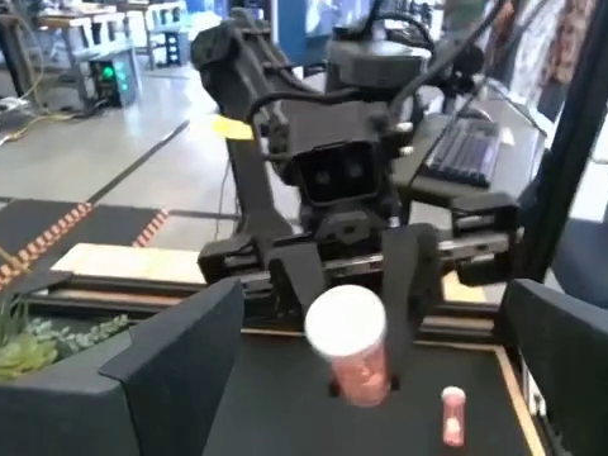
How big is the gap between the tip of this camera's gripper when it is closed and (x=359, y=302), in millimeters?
34

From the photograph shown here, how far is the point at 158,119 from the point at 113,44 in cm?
121.4

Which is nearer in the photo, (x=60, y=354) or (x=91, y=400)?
(x=91, y=400)

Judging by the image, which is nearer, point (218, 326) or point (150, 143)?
point (218, 326)

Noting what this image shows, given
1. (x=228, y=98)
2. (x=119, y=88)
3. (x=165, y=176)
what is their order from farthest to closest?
1. (x=119, y=88)
2. (x=165, y=176)
3. (x=228, y=98)

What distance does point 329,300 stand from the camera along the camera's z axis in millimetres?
145

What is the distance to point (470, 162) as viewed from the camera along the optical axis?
0.920 meters

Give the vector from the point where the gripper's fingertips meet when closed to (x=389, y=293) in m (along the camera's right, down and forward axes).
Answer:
(0.022, 0.010, 0.081)

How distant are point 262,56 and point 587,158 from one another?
0.363m

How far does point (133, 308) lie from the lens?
0.622m

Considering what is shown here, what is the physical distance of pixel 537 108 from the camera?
4350mm

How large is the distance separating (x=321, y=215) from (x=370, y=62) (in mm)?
104

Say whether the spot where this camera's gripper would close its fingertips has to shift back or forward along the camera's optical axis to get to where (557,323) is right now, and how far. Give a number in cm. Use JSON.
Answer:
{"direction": "back", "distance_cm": 2.8}

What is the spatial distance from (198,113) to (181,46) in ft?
6.145

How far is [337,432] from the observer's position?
467 mm

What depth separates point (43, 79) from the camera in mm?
4109

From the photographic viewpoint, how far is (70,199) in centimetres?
272.7

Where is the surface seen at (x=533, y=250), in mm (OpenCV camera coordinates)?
(285, 27, 486)

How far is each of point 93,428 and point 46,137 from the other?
4.247 meters

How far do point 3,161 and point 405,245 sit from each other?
379.9 cm

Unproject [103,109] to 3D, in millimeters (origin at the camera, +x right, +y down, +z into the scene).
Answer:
(-2033, -1205, 4333)

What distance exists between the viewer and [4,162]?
10.438 ft

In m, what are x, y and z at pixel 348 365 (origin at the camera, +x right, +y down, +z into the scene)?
(0.016, 0.047, 0.139)

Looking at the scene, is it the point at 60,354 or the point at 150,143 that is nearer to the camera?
the point at 60,354

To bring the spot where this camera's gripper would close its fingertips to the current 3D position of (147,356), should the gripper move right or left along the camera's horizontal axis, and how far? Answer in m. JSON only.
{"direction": "left", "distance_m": 0.044}

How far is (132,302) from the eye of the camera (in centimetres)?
63.9

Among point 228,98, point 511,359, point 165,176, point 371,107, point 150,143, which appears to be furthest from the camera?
point 150,143
